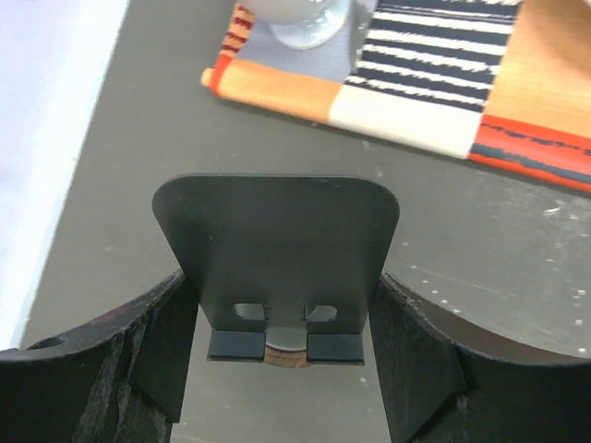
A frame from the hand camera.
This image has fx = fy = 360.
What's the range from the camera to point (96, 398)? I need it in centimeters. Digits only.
6.3
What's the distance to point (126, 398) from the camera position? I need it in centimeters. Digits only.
7.5
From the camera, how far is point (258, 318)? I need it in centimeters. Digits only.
15.2
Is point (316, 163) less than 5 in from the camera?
No
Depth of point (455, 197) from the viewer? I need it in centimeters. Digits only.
23.2
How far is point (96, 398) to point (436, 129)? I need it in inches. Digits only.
8.8
